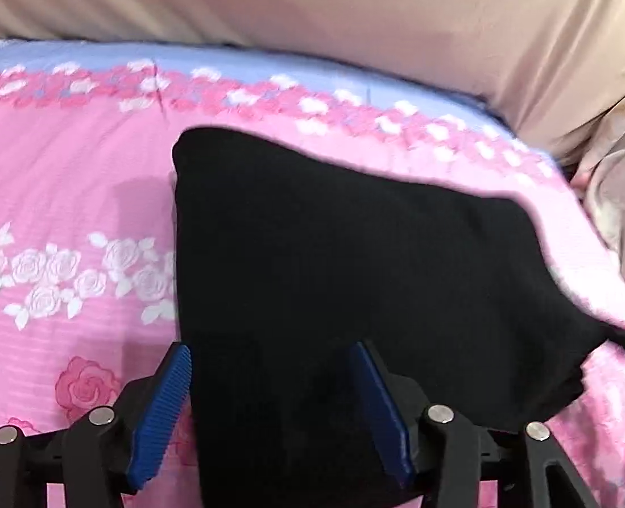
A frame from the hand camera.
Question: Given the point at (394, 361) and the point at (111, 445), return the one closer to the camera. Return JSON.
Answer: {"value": "point at (111, 445)"}

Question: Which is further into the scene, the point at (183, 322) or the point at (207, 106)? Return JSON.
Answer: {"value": "point at (207, 106)"}

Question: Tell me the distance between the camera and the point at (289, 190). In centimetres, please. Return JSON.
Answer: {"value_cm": 19.7}

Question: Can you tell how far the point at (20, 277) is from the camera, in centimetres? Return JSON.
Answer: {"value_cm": 15.8}

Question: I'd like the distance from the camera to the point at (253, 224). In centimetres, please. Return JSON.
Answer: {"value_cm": 18.3}

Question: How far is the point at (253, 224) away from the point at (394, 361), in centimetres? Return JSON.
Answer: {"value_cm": 10.0}

